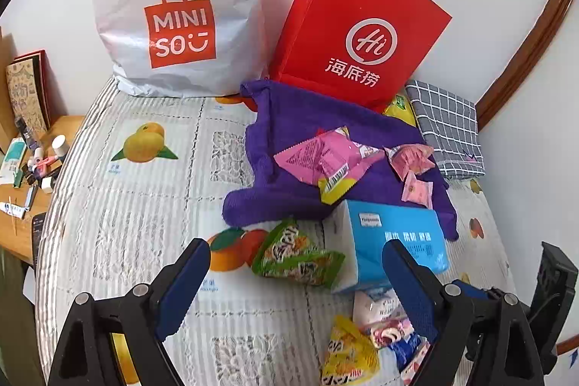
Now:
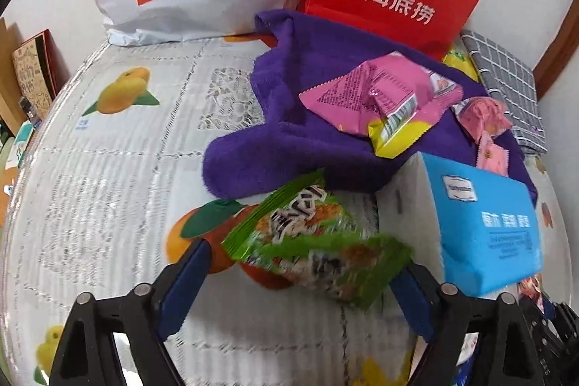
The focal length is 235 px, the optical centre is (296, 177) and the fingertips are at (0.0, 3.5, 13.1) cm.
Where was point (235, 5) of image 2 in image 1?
[227, 76]
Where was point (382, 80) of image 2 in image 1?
[327, 154]
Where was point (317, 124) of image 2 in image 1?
[286, 178]
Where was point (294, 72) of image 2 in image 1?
[271, 138]
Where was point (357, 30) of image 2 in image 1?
[318, 95]
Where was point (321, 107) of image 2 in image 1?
[289, 166]
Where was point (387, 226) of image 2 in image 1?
[329, 240]
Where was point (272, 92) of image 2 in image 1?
[260, 160]
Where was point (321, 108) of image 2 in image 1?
[289, 166]
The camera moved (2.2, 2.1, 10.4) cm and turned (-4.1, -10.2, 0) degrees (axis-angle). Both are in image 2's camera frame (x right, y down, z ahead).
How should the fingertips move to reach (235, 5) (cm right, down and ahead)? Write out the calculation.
Same point in image 1: (227, 76)
Lens distortion: too large to triangulate
Estimated depth: about 19.4 cm
Right of the camera: about -6.5 cm
Down from the camera: about -18.4 cm
Offset = (right, down, depth) - fingertips = (-6.5, -18.4, 19.4) - (0.0, 3.5, 13.1) = (-6.5, -21.9, 6.3) cm
Between the fingers? no
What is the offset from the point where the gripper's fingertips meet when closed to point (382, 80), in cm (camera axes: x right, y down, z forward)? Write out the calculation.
Same point in image 1: (327, 154)
Lens distortion: too large to triangulate
Estimated depth: about 13.9 cm
Right of the camera: about 5.7 cm
Down from the camera: about -6.4 cm
Offset = (right, down, depth) - fingertips = (5.7, -6.4, 13.9) - (0.0, 3.5, 13.1) = (5.7, -9.9, 0.8) cm
Between the fingers? no
